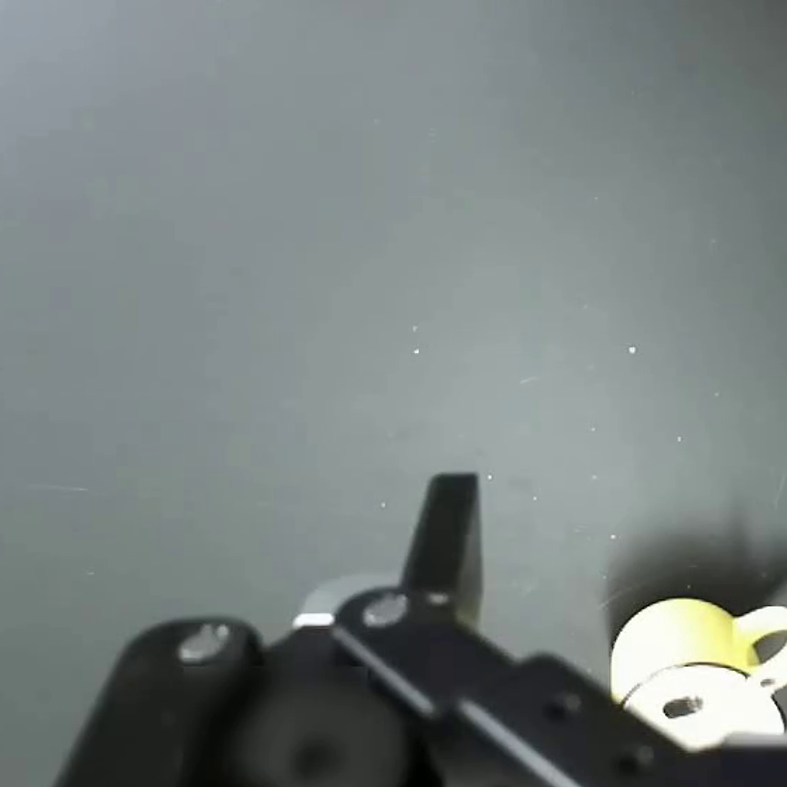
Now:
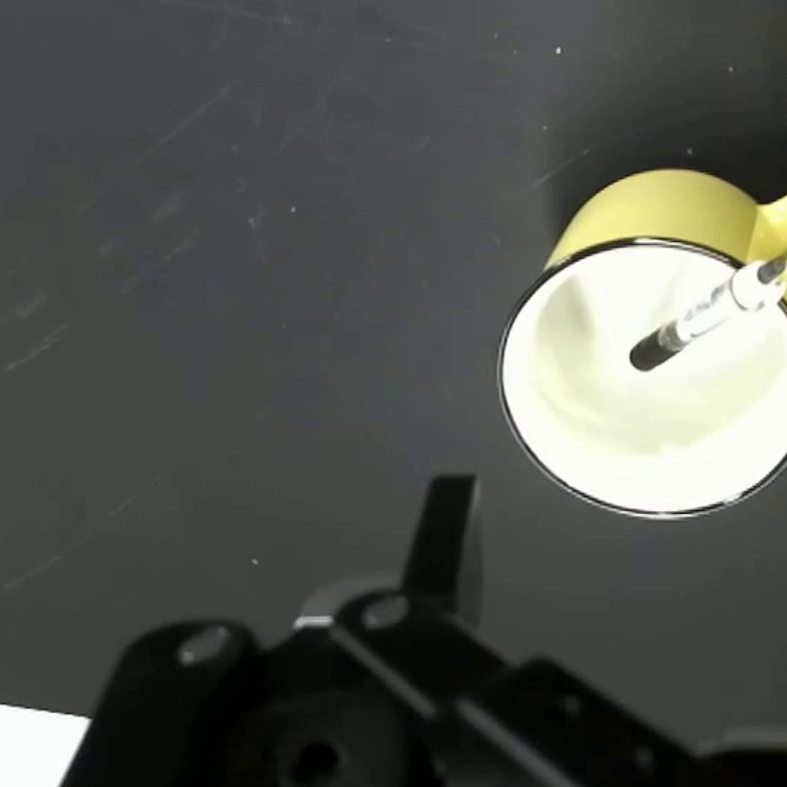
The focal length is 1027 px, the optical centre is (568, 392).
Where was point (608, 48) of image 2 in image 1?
[641, 534]
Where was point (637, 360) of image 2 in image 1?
[667, 714]
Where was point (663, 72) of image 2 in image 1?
[672, 545]
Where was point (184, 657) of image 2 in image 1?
on the gripper
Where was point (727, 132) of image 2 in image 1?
[709, 575]
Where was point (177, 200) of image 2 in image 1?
hidden
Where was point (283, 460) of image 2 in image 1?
out of view
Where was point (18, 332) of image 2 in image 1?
hidden
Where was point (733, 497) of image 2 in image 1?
out of view
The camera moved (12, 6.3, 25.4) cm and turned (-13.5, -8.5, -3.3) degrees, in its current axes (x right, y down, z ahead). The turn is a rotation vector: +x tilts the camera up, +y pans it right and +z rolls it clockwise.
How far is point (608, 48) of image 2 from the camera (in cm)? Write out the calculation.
In image 1: (641, 534)
Lens distortion: small
With the camera's turn undone = (641, 534) rotated by (13.5, 8.5, 3.3) degrees = (795, 299)
Disparity in y = 299 − 48 = 251 px
Pixels from centre = 299 − 392 = -93 px
Depth = (focal length × move down − pixels from centre × move ahead) ÷ disparity = (1027 × 6.3 − (-93) × 25.4) ÷ 251 = (6470.1 − (-2362.2)) ÷ 251 = 8832.3 ÷ 251 = 35.2 cm
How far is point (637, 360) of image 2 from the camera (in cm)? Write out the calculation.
In image 1: (667, 714)
Lens distortion: small
With the camera's turn undone = (667, 714) rotated by (13.5, 8.5, 3.3) degrees = (805, 476)
Disparity in x = 805 − 637 = 168 px
Pixels from centre = 805 − 568 = 237 px
Depth = (focal length × move right − pixels from centre × move ahead) ÷ disparity = (1027 × 12 − 237 × 25.4) ÷ 168 = (12324 − 6019.8) ÷ 168 = 6304.2 ÷ 168 = 37.5 cm
